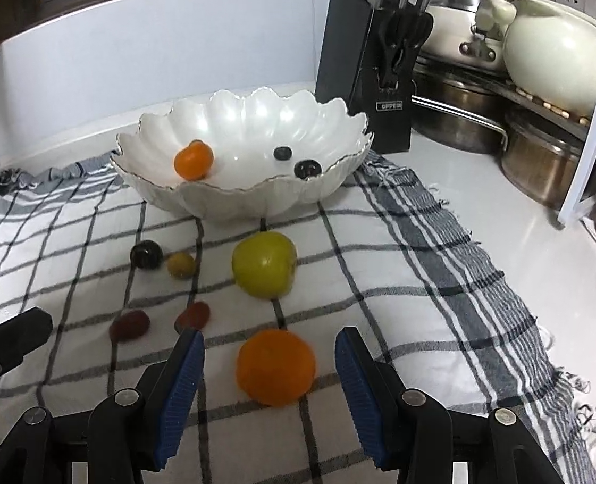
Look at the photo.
Estimate the distance from the camera to the spot at [48, 367]. (in inches) -> 7.0 inches
Need depth of the spot at [279, 293] from the camera. (in inches) -> 8.9 inches
Tell me which of the spot at [287, 337] and the spot at [397, 321] sits nearer to the lens. -> the spot at [287, 337]
How far back from the lens is the spot at [384, 182] in inches? -> 14.5 inches
